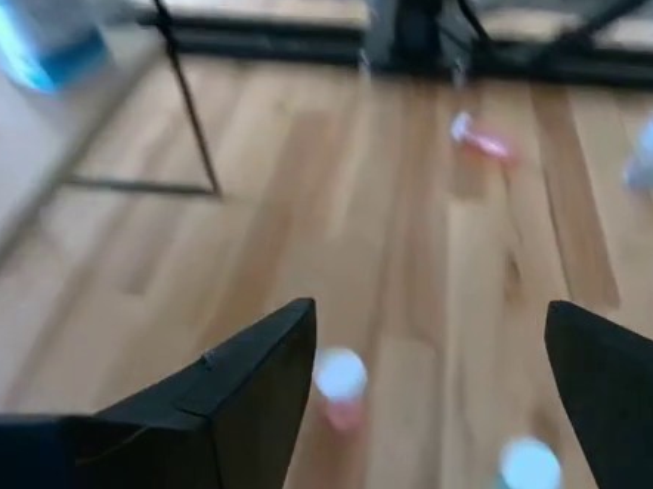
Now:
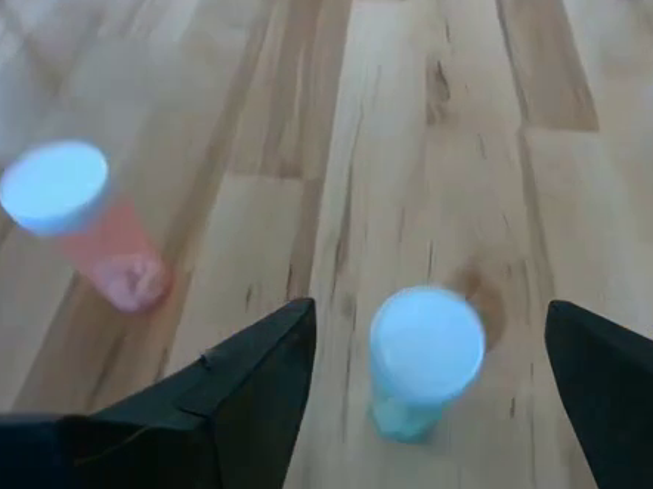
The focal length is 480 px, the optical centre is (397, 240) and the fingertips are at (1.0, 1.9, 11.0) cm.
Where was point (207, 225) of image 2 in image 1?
[378, 375]
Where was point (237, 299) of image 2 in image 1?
[402, 427]
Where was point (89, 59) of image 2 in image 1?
[285, 250]
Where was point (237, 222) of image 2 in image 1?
[395, 373]
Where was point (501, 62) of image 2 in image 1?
[553, 254]
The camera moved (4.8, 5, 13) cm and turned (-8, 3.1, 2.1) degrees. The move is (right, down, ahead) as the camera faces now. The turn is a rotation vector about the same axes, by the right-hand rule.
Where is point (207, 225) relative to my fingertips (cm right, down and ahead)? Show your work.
Match in image 1: (378, 375)
Lens distortion: small
With the camera's turn undone = (378, 375) rotated by (8, -3.1, -2.1) degrees = (356, 306)
Disparity in x = 356 - 207 = 149 px
Pixels from centre = 356 - 397 = -41 px
Depth = (focal length * move right - pixels from centre * move ahead) / disparity = (480 * 4.8 - (-41) * 13) / 149 = (2304 - (-533)) / 149 = 2837 / 149 = 19.0 cm
Right of the camera = (x - centre x) * depth / focal length = (207 - 397) * 19.0 / 480 = -7.5 cm
Down from the camera = (y - centre y) * depth / focal length = (225 - 240) * 19.0 / 480 = -0.6 cm
Offset = (right, down, depth) - fingertips = (-7.5, -0.6, 19.0) - (1.0, 1.9, 11.0) = (-8.5, -2.5, 8.0) cm
Is that point where the fingertips would close? no
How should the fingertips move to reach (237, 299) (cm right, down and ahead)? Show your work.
Match in image 1: (402, 427)
Lens distortion: small
With the camera's turn undone = (402, 427) rotated by (8, -3.1, -2.1) degrees = (382, 354)
Disparity in x = 382 - 237 = 145 px
Pixels from centre = 382 - 397 = -15 px
Depth = (focal length * move right - pixels from centre * move ahead) / disparity = (480 * 4.8 - (-15) * 13) / 145 = (2304 - (-195)) / 145 = 2499 / 145 = 17.2 cm
Right of the camera = (x - centre x) * depth / focal length = (237 - 397) * 17.2 / 480 = -5.7 cm
Down from the camera = (y - centre y) * depth / focal length = (299 - 240) * 17.2 / 480 = 2.1 cm
Offset = (right, down, depth) - fingertips = (-5.7, 2.1, 17.2) - (1.0, 1.9, 11.0) = (-6.7, 0.2, 6.2) cm
Is that point where the fingertips would close? no
